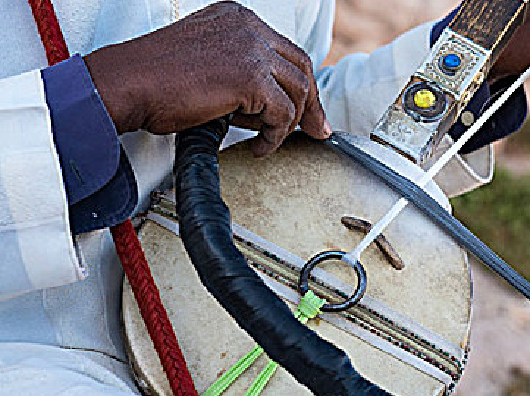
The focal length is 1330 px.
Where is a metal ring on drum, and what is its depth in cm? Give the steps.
Pixel: (335, 257)
Edge pixels: (304, 266), (363, 295)
Span in pixels = sqrt((363 - 304)**2 + (295 - 266)**2) = 66 px
Physical span ~ 3.5 cm
Depth = focal length * physical span / span in pixels = 1330 * 3.5 / 66 = 70.5 cm
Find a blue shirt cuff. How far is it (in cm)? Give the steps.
Pixel: (87, 148)
Edge pixels: (63, 62), (109, 225)
Span in pixels = sqrt((109 - 63)**2 + (225 - 62)**2) = 169 px
Physical span ~ 8.3 cm
Depth = focal length * physical span / span in pixels = 1330 * 8.3 / 169 = 65.3 cm
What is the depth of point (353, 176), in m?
0.769
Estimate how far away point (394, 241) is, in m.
0.752
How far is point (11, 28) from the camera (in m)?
0.706
